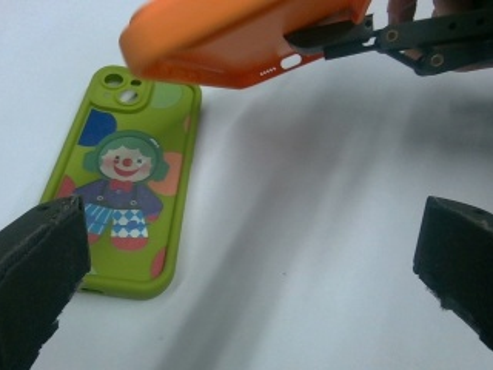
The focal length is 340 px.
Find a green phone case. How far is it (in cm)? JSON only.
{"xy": [125, 158], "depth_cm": 19.7}
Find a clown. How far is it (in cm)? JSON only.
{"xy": [122, 204], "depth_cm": 18.1}
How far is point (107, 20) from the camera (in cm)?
27.8
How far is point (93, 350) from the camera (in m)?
0.154
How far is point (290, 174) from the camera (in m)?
0.222
